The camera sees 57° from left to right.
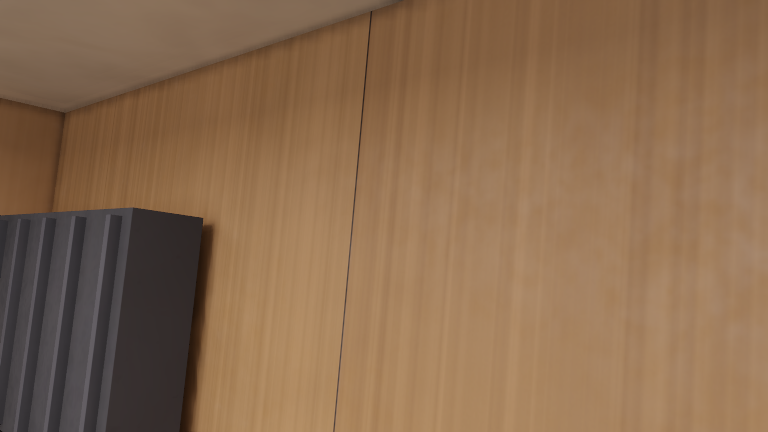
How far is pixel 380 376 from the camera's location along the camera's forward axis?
1325 millimetres

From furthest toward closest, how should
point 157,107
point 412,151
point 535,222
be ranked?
point 157,107 → point 412,151 → point 535,222

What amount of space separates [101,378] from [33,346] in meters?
0.441

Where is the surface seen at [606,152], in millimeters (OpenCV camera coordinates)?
(334, -95, 1051)

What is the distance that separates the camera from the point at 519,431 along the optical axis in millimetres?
1093

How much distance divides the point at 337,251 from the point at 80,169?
1502 millimetres

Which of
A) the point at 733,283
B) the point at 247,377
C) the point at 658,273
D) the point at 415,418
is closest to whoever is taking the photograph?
the point at 733,283

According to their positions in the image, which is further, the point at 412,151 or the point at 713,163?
the point at 412,151

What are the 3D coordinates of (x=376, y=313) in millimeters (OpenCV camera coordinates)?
(-14, 189, 1355)

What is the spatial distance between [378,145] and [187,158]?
786 mm

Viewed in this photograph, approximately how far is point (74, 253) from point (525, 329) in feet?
4.139

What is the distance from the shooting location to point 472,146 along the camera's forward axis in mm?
1239

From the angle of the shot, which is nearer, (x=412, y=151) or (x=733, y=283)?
(x=733, y=283)

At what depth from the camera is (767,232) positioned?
2.878 ft

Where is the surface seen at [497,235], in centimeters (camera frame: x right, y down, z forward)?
(19.0, 3.3, 117.4)

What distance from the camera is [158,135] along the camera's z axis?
2.133 meters

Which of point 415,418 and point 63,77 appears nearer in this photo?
point 415,418

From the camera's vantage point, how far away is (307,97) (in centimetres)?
161.2

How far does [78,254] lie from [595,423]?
4.583 ft

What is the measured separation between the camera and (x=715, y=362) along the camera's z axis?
0.901m

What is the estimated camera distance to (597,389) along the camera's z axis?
1010 mm

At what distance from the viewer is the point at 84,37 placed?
1.820m

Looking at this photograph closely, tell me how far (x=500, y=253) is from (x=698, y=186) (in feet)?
1.096
